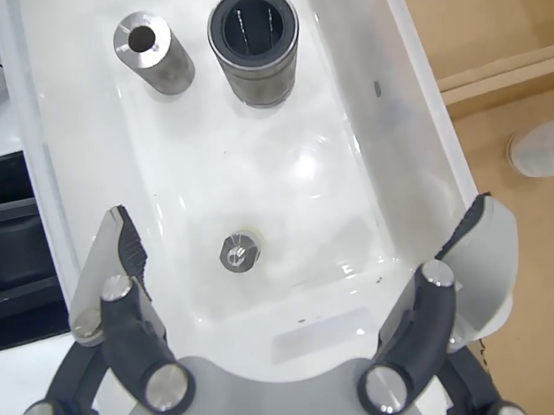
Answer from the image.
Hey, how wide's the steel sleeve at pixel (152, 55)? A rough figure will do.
3cm
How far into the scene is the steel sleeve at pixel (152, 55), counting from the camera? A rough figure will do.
18cm
